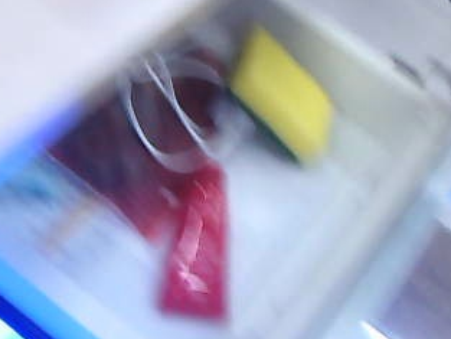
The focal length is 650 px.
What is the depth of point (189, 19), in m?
0.414
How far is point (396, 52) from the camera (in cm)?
164.2
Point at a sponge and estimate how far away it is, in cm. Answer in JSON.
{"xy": [283, 93], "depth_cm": 53.8}
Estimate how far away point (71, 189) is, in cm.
50.2
